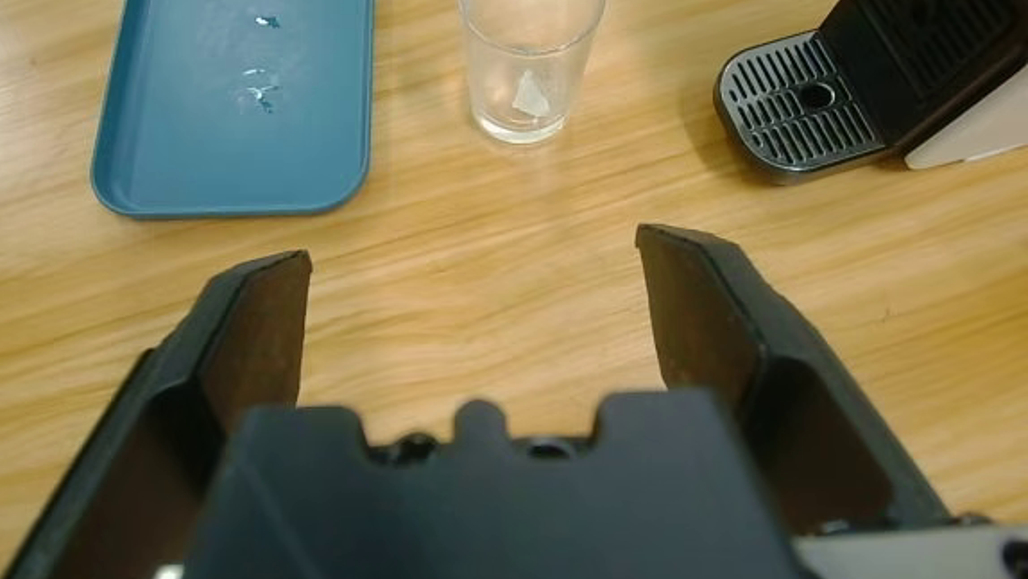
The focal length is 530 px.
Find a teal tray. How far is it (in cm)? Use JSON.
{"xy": [240, 51], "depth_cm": 35.4}
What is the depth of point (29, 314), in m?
0.311
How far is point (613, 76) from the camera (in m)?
0.341
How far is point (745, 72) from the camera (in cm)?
30.8
